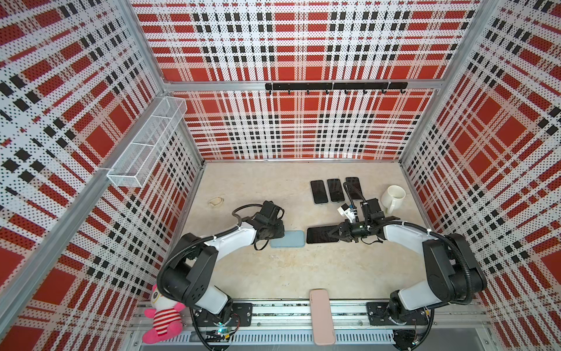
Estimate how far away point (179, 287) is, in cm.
43.9
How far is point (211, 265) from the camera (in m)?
0.461
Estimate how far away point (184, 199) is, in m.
1.118
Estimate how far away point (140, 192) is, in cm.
79.4
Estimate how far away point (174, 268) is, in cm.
45.4
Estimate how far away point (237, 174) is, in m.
1.192
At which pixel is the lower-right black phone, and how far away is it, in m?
(336, 194), 1.067 m
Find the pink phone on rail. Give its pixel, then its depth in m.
(323, 325), 0.711 m
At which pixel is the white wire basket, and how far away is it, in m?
(134, 163), 0.708 m
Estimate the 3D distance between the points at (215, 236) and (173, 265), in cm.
10.1
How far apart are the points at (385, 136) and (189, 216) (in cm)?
109.0
